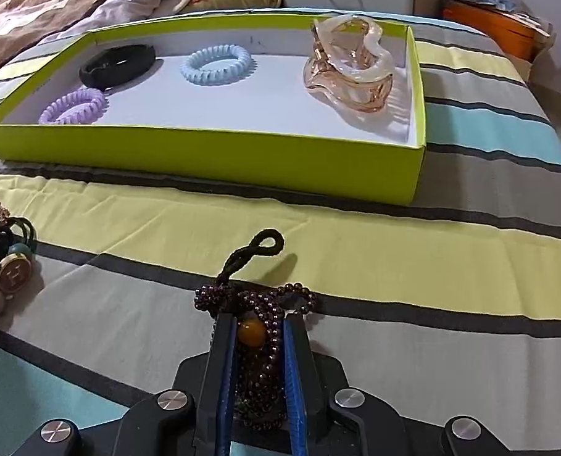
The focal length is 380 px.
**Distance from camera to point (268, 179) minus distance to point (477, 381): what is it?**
6 cm.

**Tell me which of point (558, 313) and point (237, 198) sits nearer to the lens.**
Point (558, 313).

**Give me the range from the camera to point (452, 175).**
18 cm.

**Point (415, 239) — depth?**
15 cm.

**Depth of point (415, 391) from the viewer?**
11 cm.

